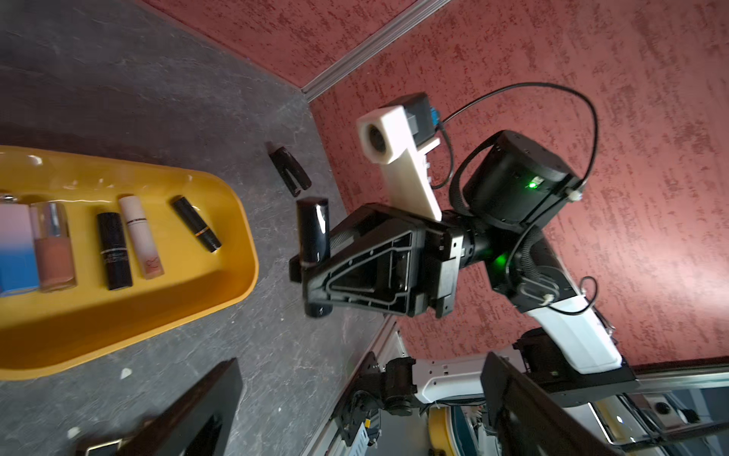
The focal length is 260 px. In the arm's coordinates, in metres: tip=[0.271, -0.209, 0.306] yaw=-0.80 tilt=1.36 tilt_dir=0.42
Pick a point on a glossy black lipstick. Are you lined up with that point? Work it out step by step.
Glossy black lipstick: at (314, 230)
Where the gripper would land if it went straight down: (65, 419)
Gap right in the picture ≈ -0.002 m
Gap up in the picture ≈ 0.076 m
Picture right, in the arm's axes = (cos(yaw), sin(yaw)) = (cos(-0.80), sin(-0.80)) = (0.697, -0.717)
Picture up, in the arm's axes = (-sin(yaw), cos(yaw)) = (0.717, 0.697)
Move = gap right · picture right + gap up · picture up = -0.002 · (0.697, -0.717) + 0.076 · (0.717, 0.697) = (0.053, 0.054) m
Goal = tip + move = (0.271, -0.209) + (0.053, 0.054) = (0.324, -0.155) m
Length of the move = √(0.053² + 0.054²) = 0.076 m
Lined up (within 0.02 m)? 0.076 ≥ 0.02, so no
